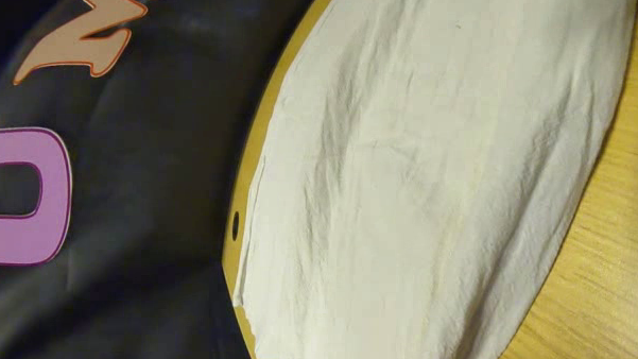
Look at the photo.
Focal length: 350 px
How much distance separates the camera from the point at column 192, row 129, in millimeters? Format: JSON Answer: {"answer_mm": 620}
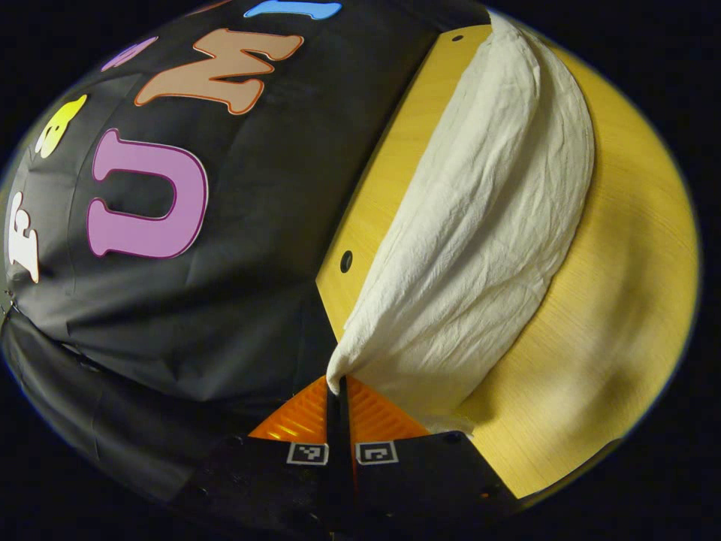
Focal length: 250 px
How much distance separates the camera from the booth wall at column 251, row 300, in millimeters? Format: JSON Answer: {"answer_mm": 553}
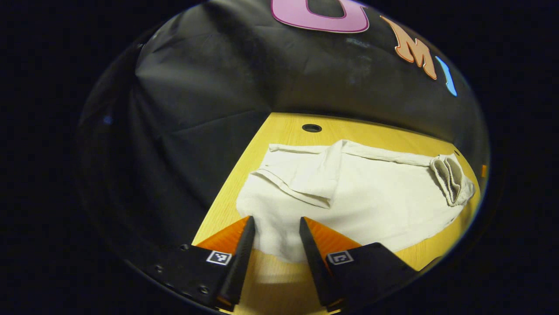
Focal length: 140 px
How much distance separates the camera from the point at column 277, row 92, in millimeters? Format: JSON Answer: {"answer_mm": 409}
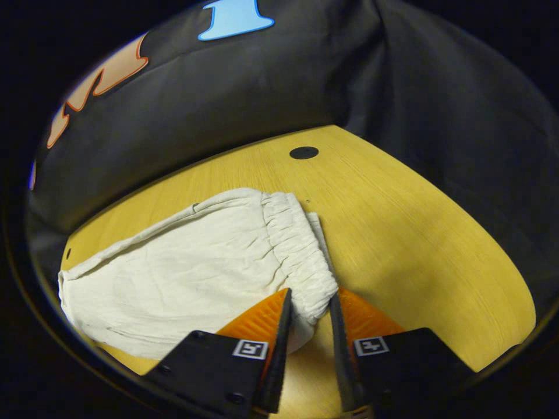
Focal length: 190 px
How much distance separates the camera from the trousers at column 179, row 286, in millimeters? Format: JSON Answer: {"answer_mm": 156}
